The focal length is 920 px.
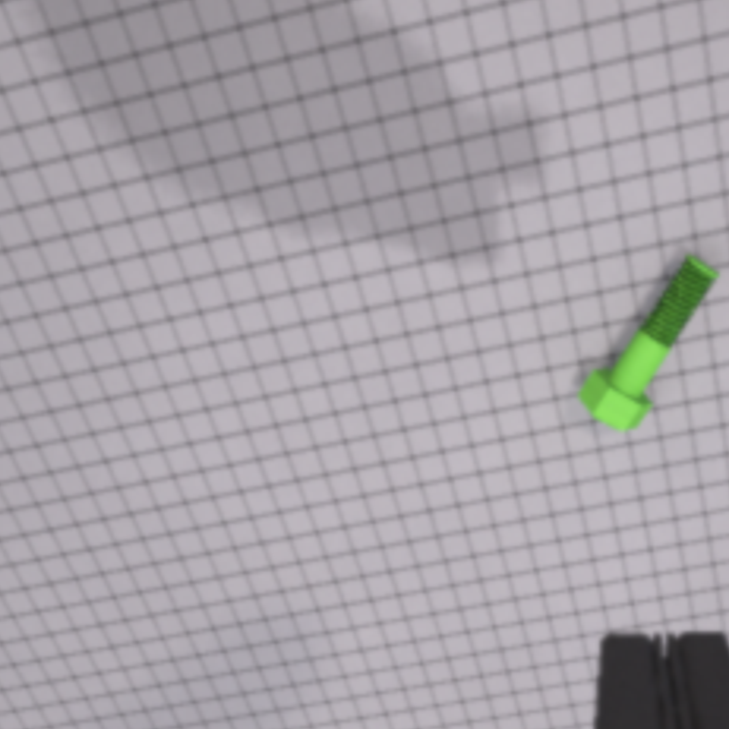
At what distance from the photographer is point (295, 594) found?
0.33 meters

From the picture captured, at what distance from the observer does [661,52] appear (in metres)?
0.25

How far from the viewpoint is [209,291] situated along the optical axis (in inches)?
11.82

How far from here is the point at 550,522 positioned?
0.986 ft

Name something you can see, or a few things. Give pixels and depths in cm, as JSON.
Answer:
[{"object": "bolt", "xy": [645, 351], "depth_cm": 26.1}]

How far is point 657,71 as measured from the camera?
253 mm

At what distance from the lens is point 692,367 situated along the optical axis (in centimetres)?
27.4

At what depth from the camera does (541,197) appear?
27.0cm
